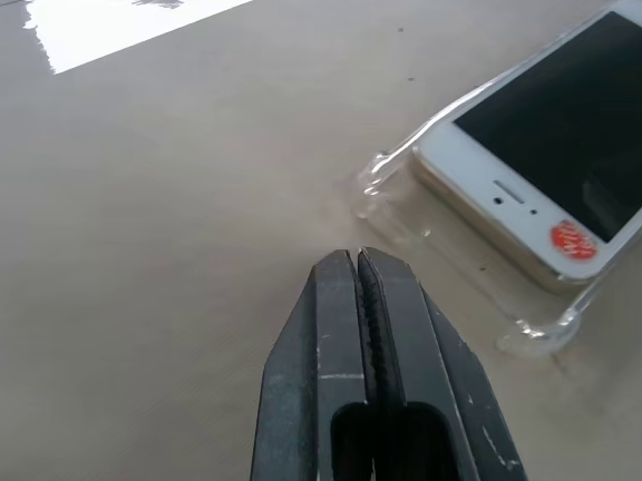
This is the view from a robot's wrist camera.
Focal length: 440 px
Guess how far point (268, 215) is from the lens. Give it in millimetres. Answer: I'd say 114 mm.
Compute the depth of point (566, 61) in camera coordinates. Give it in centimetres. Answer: I'd say 13.8 cm.
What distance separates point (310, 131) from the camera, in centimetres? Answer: It's roughly 13.0 cm from the lens.
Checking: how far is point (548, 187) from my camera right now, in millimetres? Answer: Its depth is about 114 mm.
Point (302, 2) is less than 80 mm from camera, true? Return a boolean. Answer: false
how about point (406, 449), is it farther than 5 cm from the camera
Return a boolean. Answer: true
